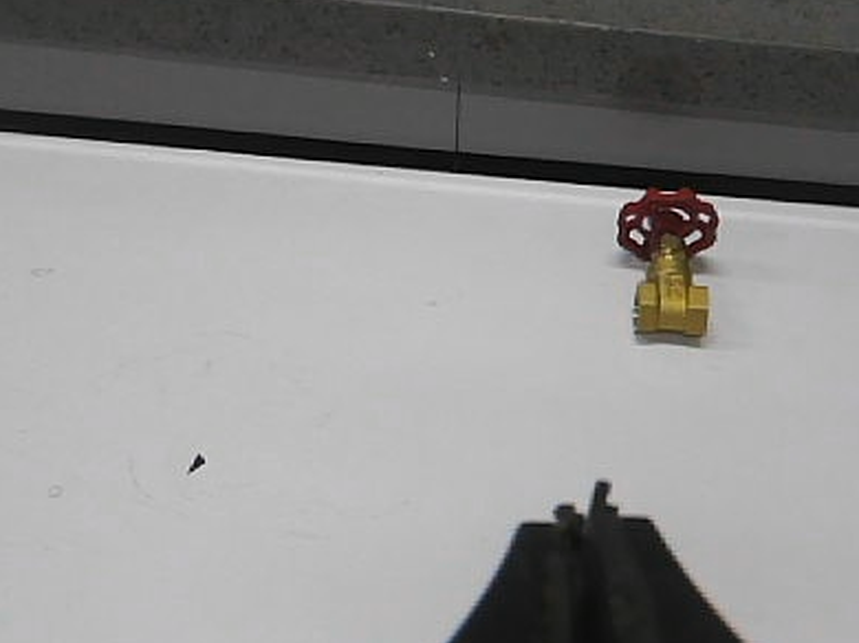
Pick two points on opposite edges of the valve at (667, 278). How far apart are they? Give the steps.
Physical span ≈ 7.1 cm
Edges: (667, 192), (667, 331)
Span in the image = 331 - 192 = 139 px
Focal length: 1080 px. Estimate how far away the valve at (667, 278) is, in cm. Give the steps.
Depth = focal length · physical span / span in the image = 1080 · 7.1 / 139 = 55.2 cm
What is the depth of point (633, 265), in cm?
56.6
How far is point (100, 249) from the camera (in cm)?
53.1
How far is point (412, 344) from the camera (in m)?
0.503
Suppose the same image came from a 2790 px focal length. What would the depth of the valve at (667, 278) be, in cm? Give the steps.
Depth = focal length · physical span / span in the image = 2790 · 7.1 / 139 = 142.5 cm
